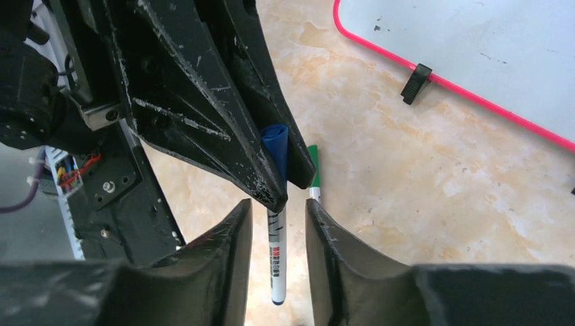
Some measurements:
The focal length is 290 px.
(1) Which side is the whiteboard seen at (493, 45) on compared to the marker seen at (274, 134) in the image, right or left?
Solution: right
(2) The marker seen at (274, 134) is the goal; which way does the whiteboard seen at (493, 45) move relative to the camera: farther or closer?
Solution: closer
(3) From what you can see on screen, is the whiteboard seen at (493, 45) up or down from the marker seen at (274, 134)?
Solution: up
